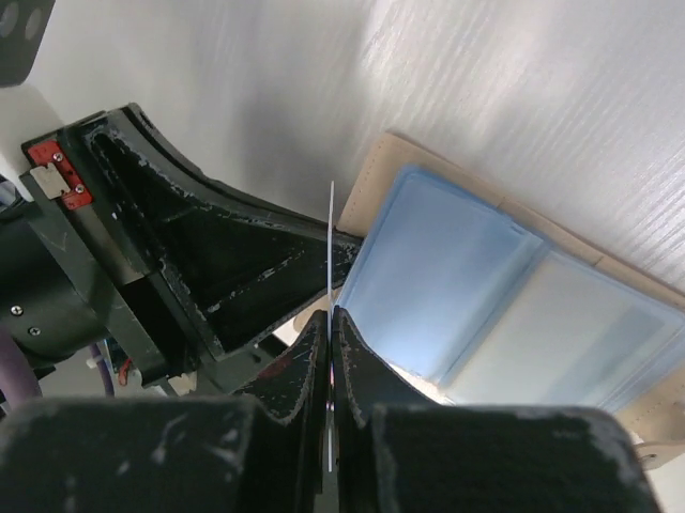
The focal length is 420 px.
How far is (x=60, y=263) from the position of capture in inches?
5.19

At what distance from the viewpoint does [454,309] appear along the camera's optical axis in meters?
0.190

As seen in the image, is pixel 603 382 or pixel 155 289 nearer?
pixel 155 289

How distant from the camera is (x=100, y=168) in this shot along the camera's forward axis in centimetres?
13.1

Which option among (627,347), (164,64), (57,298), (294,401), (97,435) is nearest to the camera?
(97,435)

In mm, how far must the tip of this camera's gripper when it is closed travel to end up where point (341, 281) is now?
45

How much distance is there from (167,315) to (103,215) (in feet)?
0.147

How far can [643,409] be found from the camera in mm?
173

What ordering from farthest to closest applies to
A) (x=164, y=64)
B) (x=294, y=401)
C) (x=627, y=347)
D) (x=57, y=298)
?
(x=164, y=64) > (x=627, y=347) > (x=57, y=298) > (x=294, y=401)

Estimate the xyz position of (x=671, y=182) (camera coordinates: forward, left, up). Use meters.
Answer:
(0.143, -0.113, 0.027)

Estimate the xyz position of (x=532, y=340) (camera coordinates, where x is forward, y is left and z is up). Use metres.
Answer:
(0.181, -0.082, -0.035)

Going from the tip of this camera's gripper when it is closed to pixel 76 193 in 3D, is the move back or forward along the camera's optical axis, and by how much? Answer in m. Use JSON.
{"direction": "back", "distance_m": 0.023}

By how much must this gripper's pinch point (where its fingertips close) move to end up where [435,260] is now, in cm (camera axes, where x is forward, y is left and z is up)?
(3.4, -4.4, 2.0)

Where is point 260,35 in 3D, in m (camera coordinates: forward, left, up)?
(0.192, 0.038, 0.104)

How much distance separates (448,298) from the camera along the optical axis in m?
0.188

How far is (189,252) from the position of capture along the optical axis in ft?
0.530

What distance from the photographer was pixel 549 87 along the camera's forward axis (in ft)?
0.487

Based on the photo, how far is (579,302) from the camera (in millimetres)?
167

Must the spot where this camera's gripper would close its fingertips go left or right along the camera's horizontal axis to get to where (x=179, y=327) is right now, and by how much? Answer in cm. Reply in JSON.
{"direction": "left", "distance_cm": 5.9}

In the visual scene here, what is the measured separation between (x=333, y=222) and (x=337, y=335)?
106 mm

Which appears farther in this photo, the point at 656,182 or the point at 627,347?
the point at 627,347

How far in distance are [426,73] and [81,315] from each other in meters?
0.159

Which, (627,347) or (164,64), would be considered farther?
(164,64)

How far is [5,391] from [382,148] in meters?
0.167

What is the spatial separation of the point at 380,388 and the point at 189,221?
0.347ft

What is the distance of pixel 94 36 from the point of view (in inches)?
9.46

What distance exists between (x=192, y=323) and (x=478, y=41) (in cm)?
15.1
